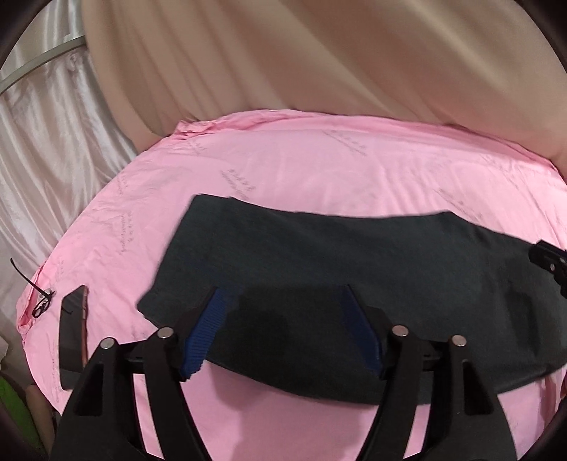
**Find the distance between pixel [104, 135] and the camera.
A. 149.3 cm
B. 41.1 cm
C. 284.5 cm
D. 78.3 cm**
B

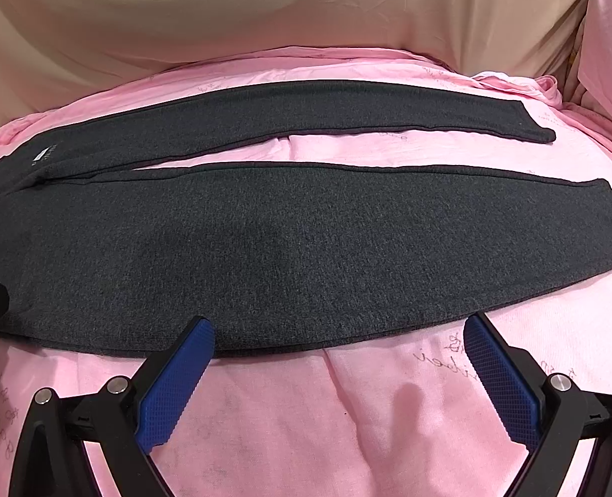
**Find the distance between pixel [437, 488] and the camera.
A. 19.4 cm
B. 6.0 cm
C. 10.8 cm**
C

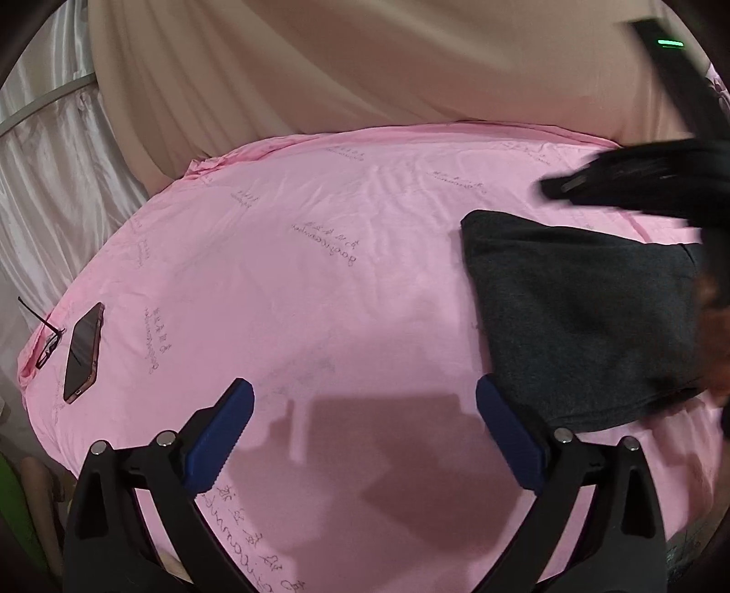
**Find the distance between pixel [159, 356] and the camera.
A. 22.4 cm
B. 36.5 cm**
A

